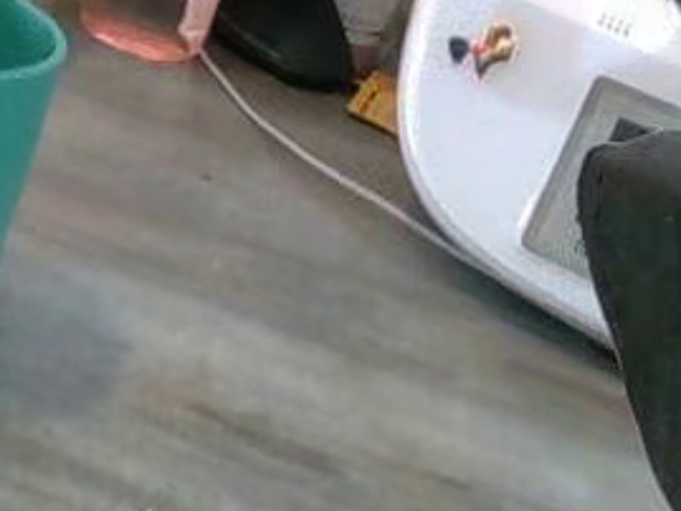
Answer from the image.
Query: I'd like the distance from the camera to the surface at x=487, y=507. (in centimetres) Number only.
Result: 32.6
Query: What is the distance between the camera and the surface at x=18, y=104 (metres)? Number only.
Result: 0.230
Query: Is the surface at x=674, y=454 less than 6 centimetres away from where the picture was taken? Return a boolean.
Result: False
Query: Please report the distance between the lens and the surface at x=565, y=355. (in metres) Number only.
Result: 0.435
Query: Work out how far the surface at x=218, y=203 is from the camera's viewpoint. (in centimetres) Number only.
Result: 43.1
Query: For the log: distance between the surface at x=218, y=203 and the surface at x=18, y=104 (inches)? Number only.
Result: 8.0
